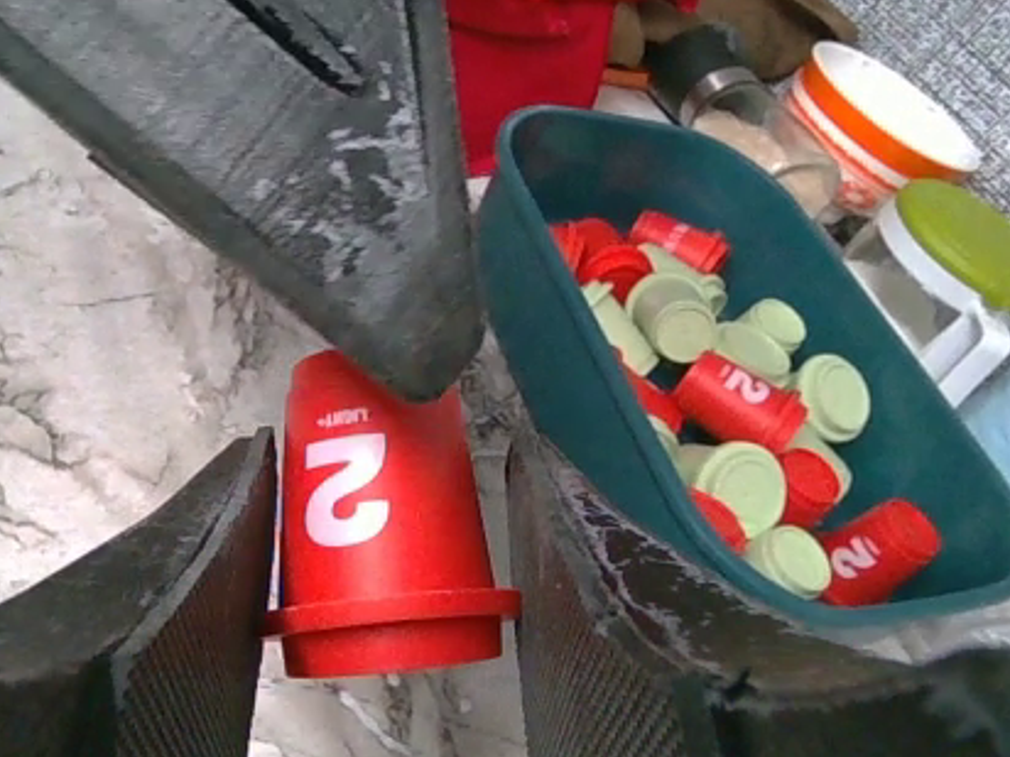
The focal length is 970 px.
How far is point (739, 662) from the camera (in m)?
0.067
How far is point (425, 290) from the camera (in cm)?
11.0
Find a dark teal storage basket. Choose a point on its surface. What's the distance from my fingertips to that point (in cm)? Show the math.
Where the fingertips would meet: at (370, 467), depth ≈ 14.9 cm
Dark teal storage basket: at (574, 162), depth ≈ 44.2 cm
Forward = object depth − fingertip depth = 44.2 − 14.9 = 29.3 cm
Right of the fingertips ≈ 8.2 cm
Down from the fingertips ≈ -10.4 cm
Distance = √(forward² + right² + down²) = √(29.3² + 8.2² + (-10.4)²) = 32.2 cm
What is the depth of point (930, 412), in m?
0.384
